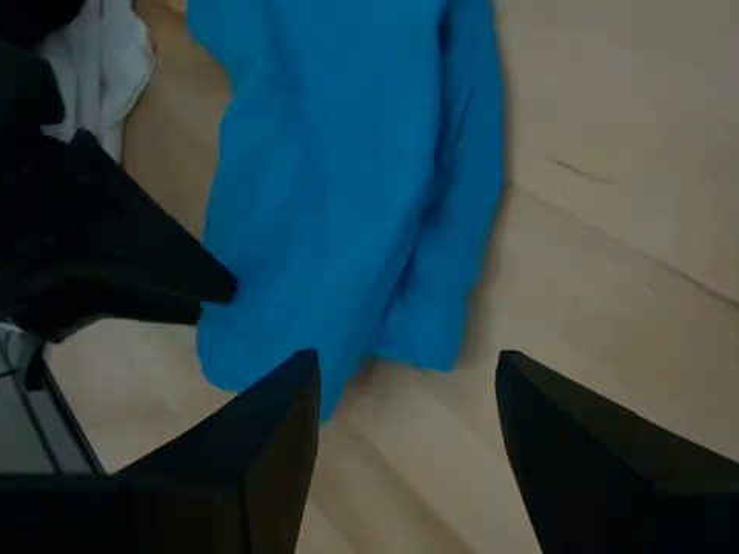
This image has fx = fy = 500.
**Question:** Distance between the point at <220, 106> and the point at <571, 76> please
[A] 10.9 cm
[B] 20.9 cm
**Answer:** [B] 20.9 cm

**Question:** Quick sanity check: the point at <471, 365> more than 27 cm out from the camera?
[A] No
[B] Yes
**Answer:** [A] No

**Question:** The point at <471, 91>: less than 36 cm from camera?
[A] Yes
[B] No
**Answer:** [A] Yes

**Question:** Depth of the point at <220, 106> from the viewer?
[A] 30.7 cm
[B] 15.2 cm
[C] 10.6 cm
[D] 21.6 cm
**Answer:** [A] 30.7 cm

